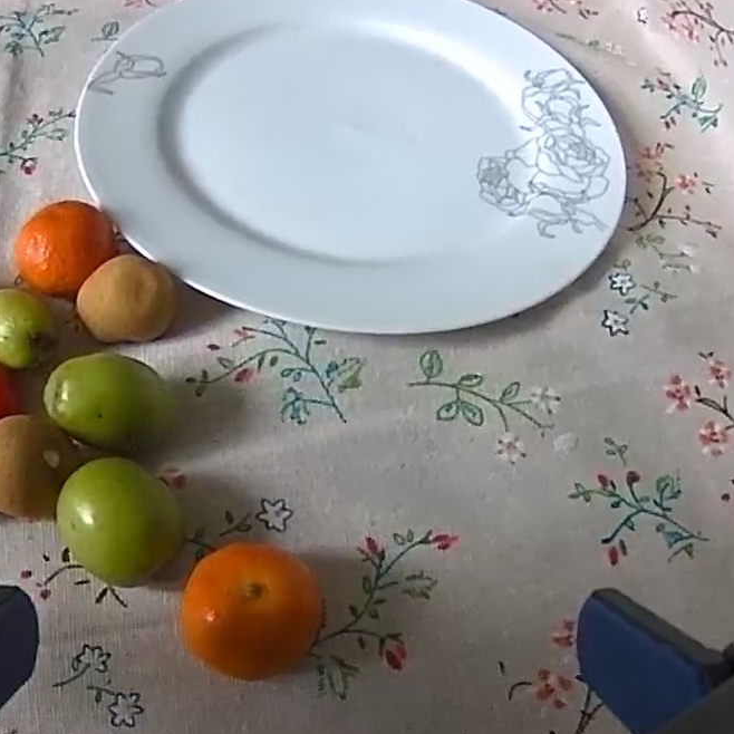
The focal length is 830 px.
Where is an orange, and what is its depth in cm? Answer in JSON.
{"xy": [252, 604], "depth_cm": 18.2}
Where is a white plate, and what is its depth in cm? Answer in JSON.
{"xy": [339, 151], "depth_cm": 29.6}
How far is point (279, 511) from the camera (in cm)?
21.9
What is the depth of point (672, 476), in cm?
23.3
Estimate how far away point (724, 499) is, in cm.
22.9
